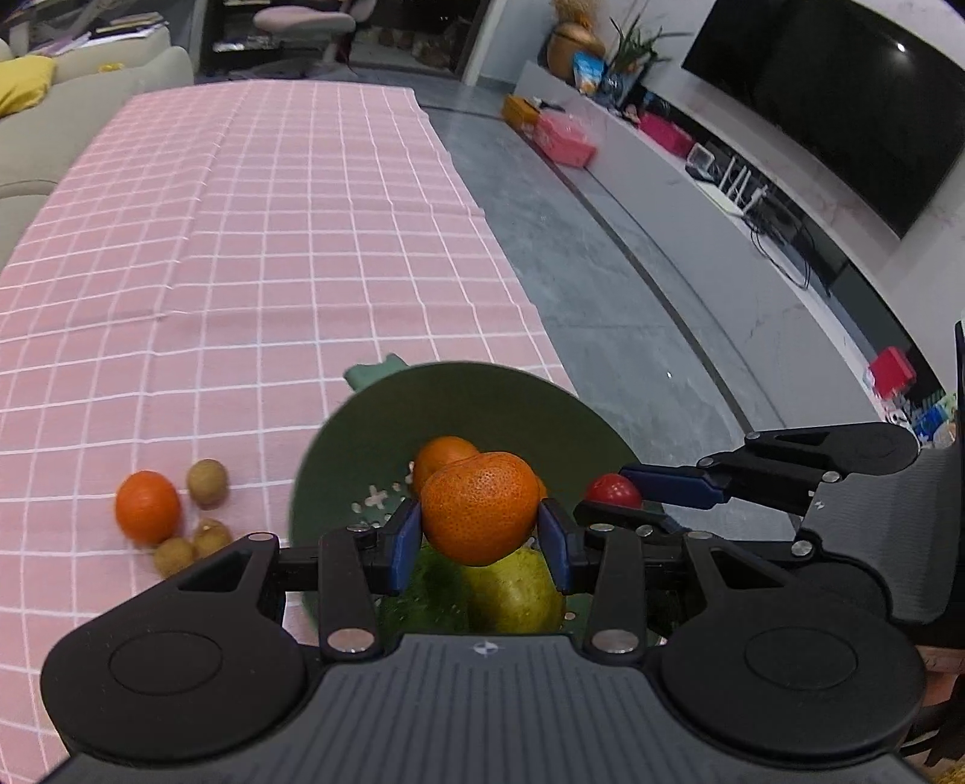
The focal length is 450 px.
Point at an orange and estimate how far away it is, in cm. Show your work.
Location: (480, 502)
Edges: (474, 456), (487, 565)
Size in pixels = sqrt((487 - 474)^2 + (565 - 456)^2) = 110 px
Physical size ≈ 3.5 cm
Depth = focal length * physical size / size in pixels = 450 * 3.5 / 110 = 14.3 cm
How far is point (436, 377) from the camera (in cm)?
24.5
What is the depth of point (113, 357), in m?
0.253
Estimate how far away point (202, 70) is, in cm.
152.7
